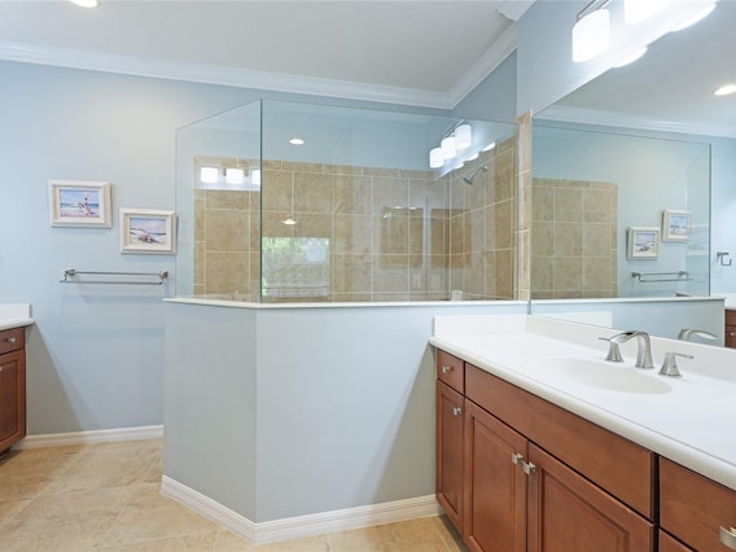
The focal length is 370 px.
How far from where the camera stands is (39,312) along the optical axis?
260cm

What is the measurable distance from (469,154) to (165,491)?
2714mm

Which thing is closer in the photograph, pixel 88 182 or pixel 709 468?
pixel 709 468

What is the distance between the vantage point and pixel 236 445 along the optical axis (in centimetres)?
175

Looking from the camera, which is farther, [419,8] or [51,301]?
[51,301]

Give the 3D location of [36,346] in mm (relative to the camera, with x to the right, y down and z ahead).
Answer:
(-2286, 487, 2603)

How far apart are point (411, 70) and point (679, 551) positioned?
2.86 metres

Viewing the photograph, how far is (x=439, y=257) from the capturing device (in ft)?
9.24

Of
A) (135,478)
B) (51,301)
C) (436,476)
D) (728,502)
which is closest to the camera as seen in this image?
(728,502)

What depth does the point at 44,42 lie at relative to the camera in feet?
8.11

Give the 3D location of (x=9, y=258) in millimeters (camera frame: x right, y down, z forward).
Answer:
(-2422, -119, 2550)

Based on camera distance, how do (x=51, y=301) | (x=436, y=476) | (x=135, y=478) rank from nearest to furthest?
(x=436, y=476)
(x=135, y=478)
(x=51, y=301)

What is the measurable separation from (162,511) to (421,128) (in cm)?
273

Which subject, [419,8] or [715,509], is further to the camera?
[419,8]

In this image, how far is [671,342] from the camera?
4.15 feet

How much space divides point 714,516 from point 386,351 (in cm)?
127

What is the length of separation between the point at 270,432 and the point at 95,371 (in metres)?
1.80

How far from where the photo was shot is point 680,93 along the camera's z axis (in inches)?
50.2

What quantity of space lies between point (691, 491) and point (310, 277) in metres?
2.07

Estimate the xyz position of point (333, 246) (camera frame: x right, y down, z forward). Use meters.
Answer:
(-0.24, -0.21, 2.67)

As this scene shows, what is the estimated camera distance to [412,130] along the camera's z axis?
2608mm

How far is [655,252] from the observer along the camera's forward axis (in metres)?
1.41

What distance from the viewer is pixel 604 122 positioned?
160 centimetres
